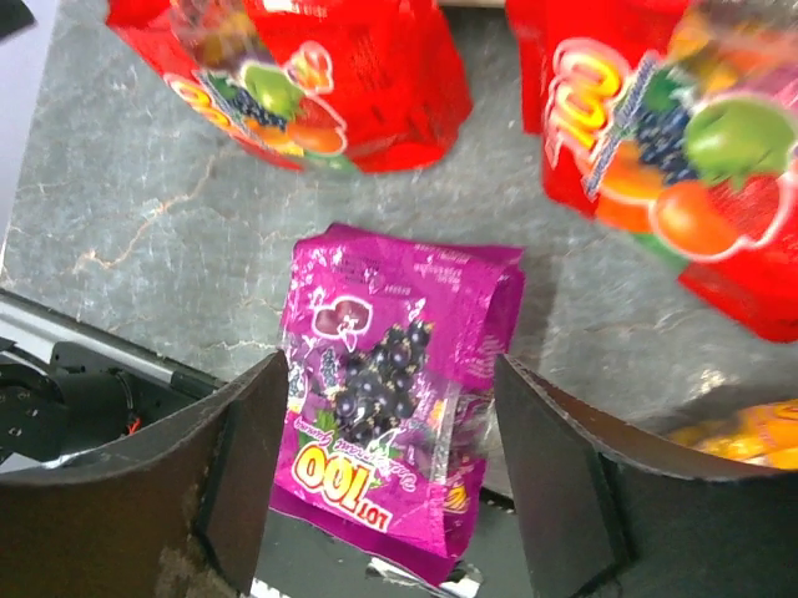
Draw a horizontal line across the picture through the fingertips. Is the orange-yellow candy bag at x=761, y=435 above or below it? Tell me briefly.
In the picture, the orange-yellow candy bag at x=761, y=435 is below the fingertips.
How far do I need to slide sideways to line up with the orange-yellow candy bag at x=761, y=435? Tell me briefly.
Roughly 148 millimeters to the right.
